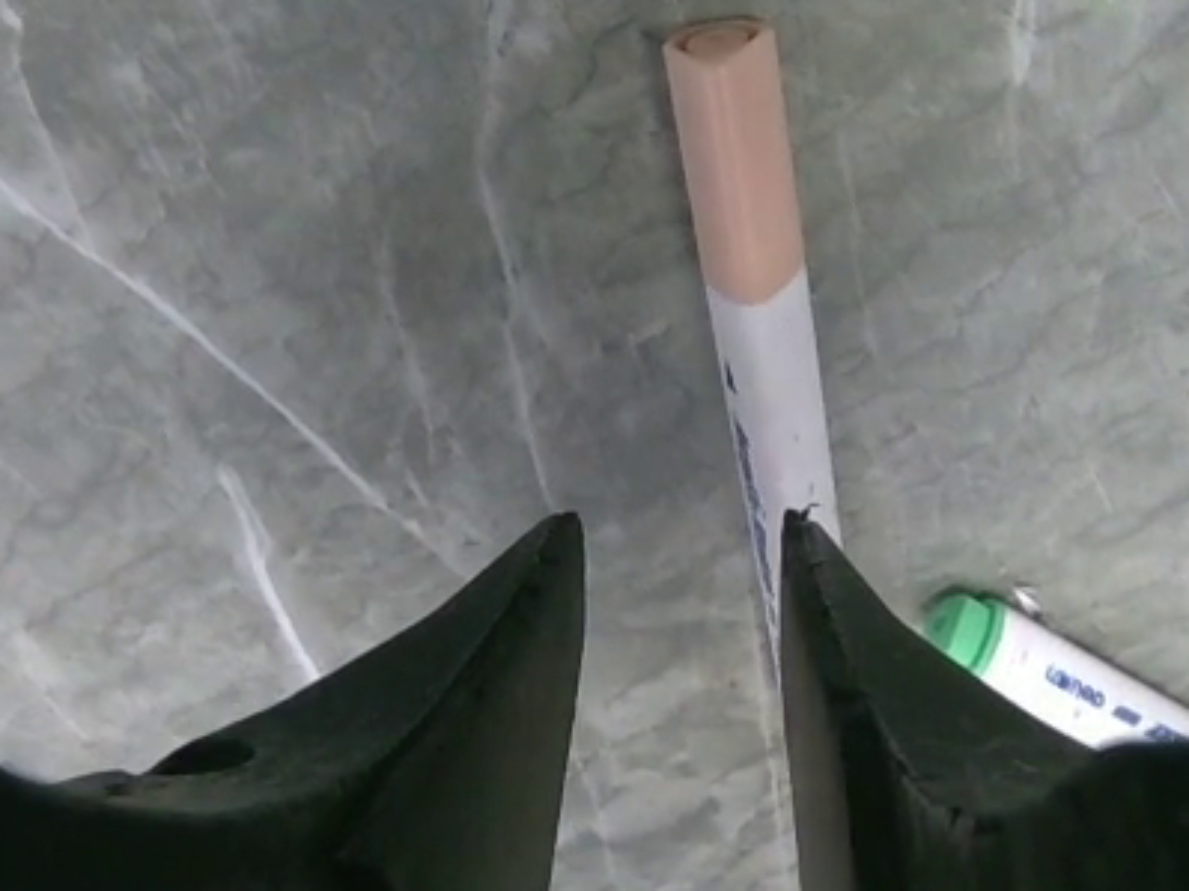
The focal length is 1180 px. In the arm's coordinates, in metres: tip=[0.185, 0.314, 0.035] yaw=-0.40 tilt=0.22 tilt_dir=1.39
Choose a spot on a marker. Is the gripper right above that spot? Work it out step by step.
Marker: pixel (725, 67)
Where the gripper would land: (688, 429)
Offset right in the image ≈ 0.005 m
Offset up in the image ≈ 0.057 m
Image right, in the arm's axes = (cos(yaw), sin(yaw)) = (cos(-0.40), sin(-0.40)) = (0.921, -0.389)
Image up, in the arm's axes = (-sin(yaw), cos(yaw)) = (0.389, 0.921)
Move = offset right · image right + offset up · image up = 0.005 · (0.921, -0.389) + 0.057 · (0.389, 0.921) = (0.027, 0.051) m
Goal = tip + move = (0.185, 0.314) + (0.027, 0.051) = (0.212, 0.365) m
Length of the move = √(0.027² + 0.051²) = 0.058 m
Lined up (within 0.02 m)? 0.058 ≥ 0.02, so no
